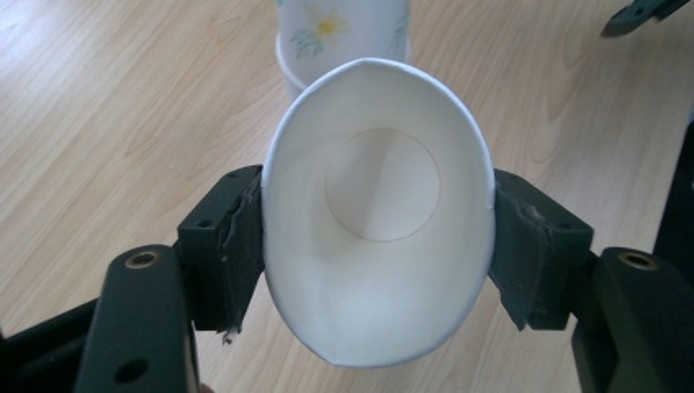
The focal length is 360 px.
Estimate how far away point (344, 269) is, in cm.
10.9
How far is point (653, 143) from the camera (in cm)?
28.5
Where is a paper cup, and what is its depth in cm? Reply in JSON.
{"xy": [377, 184], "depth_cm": 11.6}
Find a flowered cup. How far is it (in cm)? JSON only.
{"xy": [336, 31], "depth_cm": 14.6}
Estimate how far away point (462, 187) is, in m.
0.103
